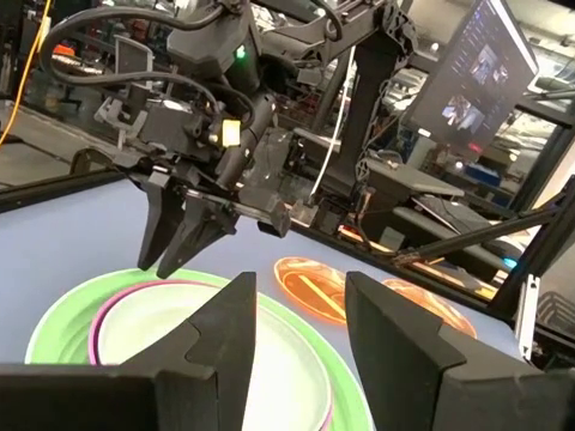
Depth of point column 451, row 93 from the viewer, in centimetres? Estimated at 105.1 centimetres.
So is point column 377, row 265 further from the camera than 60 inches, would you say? no
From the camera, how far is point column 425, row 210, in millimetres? Approximately 1098 millimetres.
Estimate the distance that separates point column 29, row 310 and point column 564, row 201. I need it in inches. Somewhere around 30.6 inches.
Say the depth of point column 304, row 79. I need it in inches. Roughly 15.0 inches.
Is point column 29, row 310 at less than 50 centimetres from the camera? yes
